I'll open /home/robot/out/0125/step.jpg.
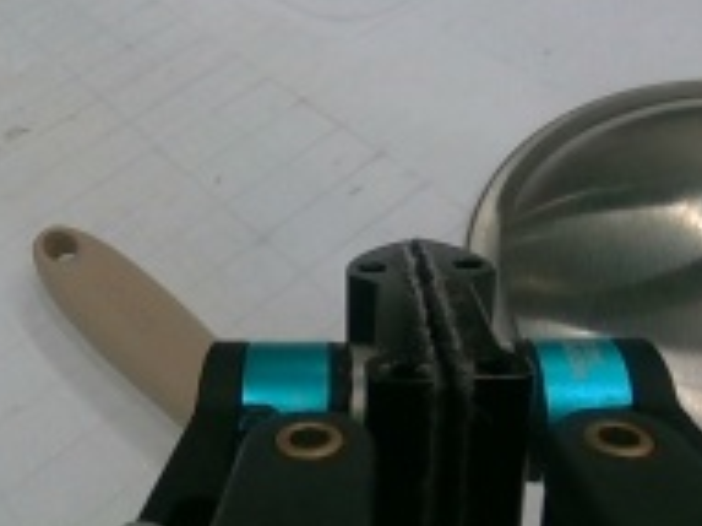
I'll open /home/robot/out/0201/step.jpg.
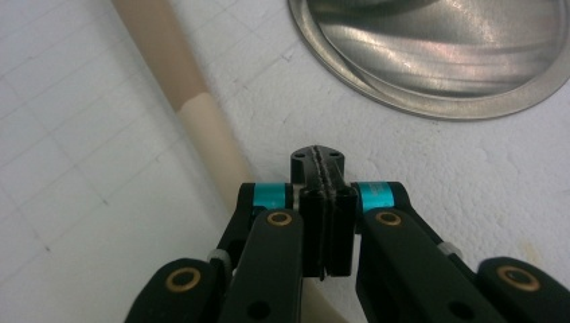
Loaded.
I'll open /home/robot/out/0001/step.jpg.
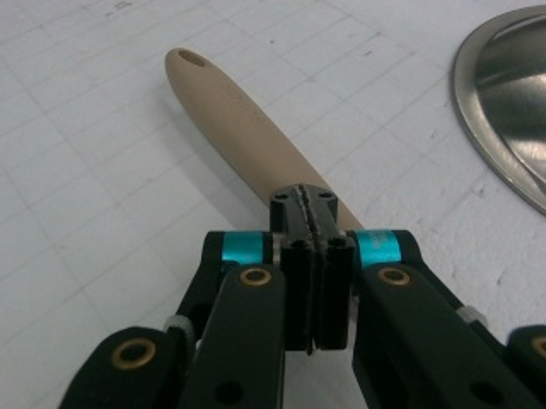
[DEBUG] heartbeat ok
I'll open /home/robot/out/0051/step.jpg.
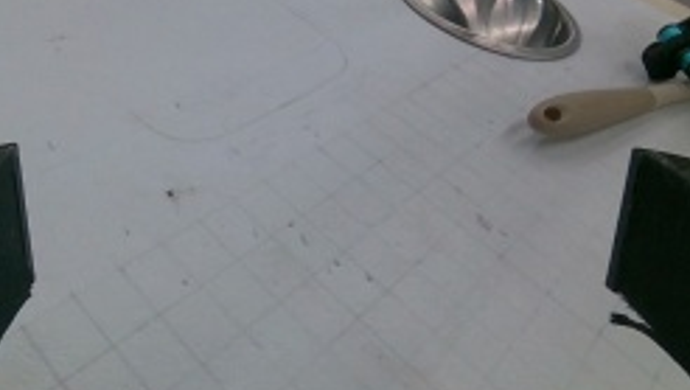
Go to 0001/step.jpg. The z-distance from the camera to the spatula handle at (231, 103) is 0.123 metres.
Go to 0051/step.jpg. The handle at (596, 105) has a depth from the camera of 0.381 metres.
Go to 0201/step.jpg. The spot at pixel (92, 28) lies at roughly 0.138 metres from the camera.
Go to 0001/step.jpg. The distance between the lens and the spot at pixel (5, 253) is 0.116 metres.
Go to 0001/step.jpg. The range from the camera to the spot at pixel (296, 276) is 0.074 metres.
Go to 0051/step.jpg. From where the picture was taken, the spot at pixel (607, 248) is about 0.320 metres away.
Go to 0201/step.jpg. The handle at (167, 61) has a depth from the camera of 0.128 metres.
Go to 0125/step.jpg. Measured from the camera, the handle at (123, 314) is 0.208 metres away.
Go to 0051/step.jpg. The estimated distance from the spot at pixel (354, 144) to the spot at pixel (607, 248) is 0.132 metres.
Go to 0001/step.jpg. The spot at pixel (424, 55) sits 0.170 metres from the camera.
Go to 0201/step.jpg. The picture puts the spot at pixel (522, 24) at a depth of 0.135 metres.
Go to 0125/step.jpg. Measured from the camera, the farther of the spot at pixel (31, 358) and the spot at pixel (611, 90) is the spot at pixel (611, 90).
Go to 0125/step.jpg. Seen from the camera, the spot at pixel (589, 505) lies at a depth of 0.061 metres.
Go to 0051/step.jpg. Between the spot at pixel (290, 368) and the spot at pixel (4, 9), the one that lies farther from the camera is the spot at pixel (4, 9).
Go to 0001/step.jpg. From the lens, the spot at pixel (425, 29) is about 0.180 metres away.
